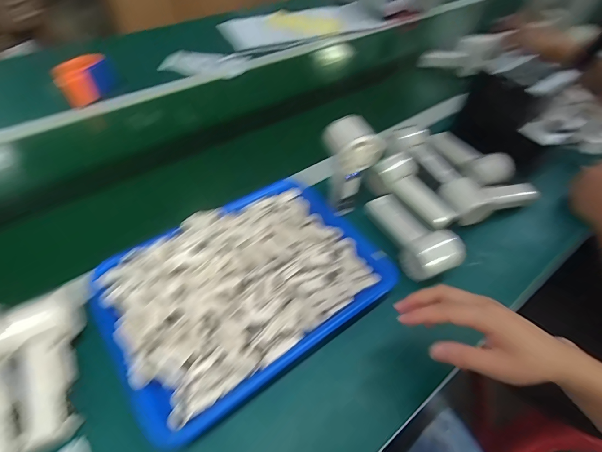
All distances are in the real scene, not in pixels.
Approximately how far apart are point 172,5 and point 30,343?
2018 mm

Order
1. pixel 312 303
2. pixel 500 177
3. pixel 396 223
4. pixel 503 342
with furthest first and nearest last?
1. pixel 500 177
2. pixel 396 223
3. pixel 312 303
4. pixel 503 342

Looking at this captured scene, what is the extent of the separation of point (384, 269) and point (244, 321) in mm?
200

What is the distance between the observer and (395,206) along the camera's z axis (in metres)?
0.531

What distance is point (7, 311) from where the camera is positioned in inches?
14.78

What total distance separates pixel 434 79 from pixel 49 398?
3.604 ft

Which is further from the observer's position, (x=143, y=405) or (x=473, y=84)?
(x=473, y=84)

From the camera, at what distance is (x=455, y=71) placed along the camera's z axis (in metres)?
0.890

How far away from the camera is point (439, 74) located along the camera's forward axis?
0.958 meters

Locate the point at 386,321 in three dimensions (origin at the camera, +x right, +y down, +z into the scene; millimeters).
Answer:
(114, 127, 450)

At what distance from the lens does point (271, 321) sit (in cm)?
41.7

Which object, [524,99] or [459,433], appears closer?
[459,433]

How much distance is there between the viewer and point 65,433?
333 millimetres

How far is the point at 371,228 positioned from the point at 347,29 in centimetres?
93.3

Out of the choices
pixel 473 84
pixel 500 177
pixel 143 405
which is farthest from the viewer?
pixel 473 84

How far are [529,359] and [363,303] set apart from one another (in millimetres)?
193

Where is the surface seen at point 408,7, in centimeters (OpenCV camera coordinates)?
(36.3, -73.7, 115.2)

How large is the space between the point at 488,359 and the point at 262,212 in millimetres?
337

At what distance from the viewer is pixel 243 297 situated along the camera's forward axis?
0.422m

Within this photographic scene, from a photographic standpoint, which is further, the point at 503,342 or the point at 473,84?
the point at 473,84

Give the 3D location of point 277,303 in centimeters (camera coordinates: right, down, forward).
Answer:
(-3.0, 9.9, 43.0)

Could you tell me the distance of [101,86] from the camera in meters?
0.969

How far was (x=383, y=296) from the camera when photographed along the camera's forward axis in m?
0.461
